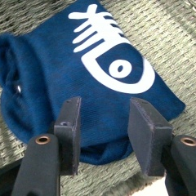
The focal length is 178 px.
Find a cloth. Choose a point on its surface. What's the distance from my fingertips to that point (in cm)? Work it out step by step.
Where the fingertips would meet: pixel (101, 108), depth ≈ 11.2 cm
Cloth: pixel (49, 66), depth ≈ 20.6 cm
Ahead = object depth - fingertip depth = 20.6 - 11.2 = 9.4 cm
Right of the fingertips ≈ -5.3 cm
Down from the fingertips ≈ -4.3 cm
Straight-line distance = √(ahead² + right² + down²) = √(9.4² + (-5.3)² + (-4.3)²) = 11.6 cm
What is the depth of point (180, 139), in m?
0.069
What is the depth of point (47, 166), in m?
0.056
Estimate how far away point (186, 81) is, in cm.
23.7
